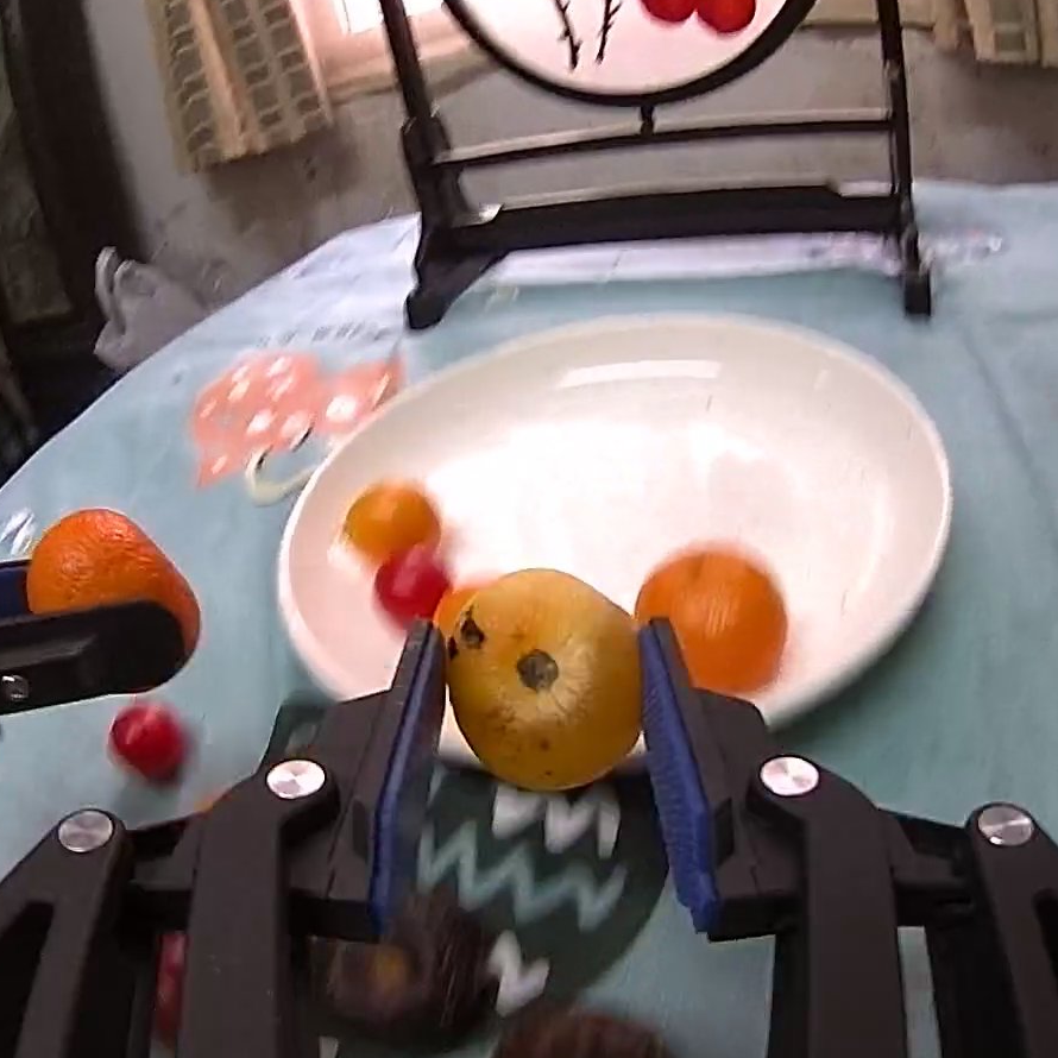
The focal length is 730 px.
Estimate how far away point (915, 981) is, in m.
0.126
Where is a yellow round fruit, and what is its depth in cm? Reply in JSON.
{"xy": [545, 663], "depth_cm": 11.3}
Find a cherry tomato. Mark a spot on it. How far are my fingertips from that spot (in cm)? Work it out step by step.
Where the fingertips would meet: at (552, 657), depth ≈ 12.9 cm
Cherry tomato: at (413, 578), depth ≈ 24.7 cm
Forward = object depth - fingertip depth = 24.7 - 12.9 = 11.8 cm
Right of the fingertips ≈ -4.7 cm
Down from the fingertips ≈ 0.6 cm
Total distance = sqrt(forward^2 + right^2 + down^2) = sqrt(11.8^2 + (-4.7)^2 + 0.6^2) = 12.7 cm
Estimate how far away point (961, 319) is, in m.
0.373
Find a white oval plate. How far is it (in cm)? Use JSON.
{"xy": [591, 448], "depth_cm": 33.9}
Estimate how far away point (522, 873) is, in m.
0.180
